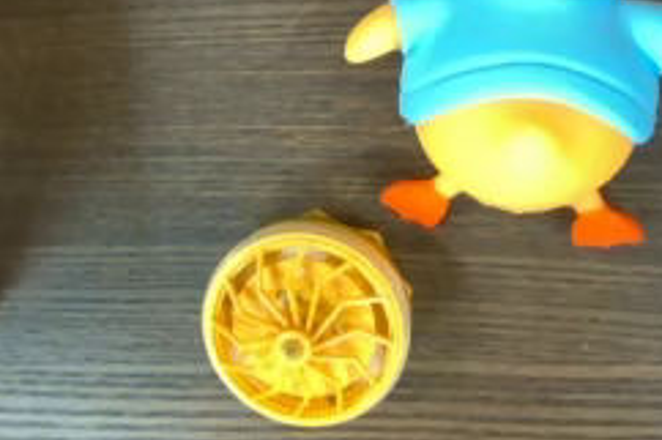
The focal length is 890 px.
Q: Sliding the yellow duck at [537, 56] toward the yellow toy wheel at [307, 315]? Push it left or right, as the camera sees it? Answer in JSON.
A: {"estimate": "left"}
Q: Of the yellow toy wheel at [307, 315] or the yellow duck at [537, 56], which would a right-moving sweep hit last? Answer in JSON.
A: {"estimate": "the yellow duck"}
